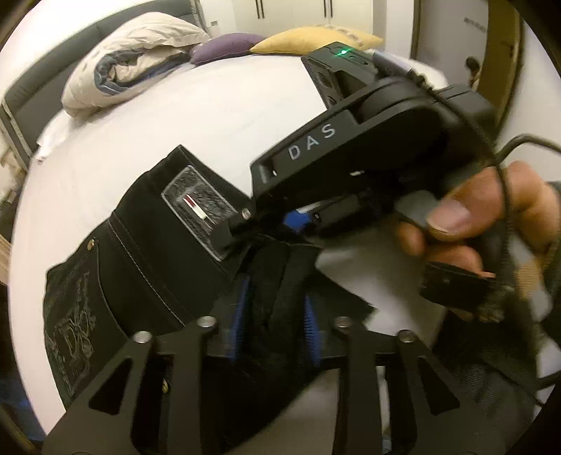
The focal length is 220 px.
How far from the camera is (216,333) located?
2.91 inches

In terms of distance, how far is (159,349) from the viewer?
0.06 metres

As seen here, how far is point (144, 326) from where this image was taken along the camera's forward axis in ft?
0.39

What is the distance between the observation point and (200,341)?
6.6 centimetres

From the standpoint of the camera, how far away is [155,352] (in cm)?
6.1
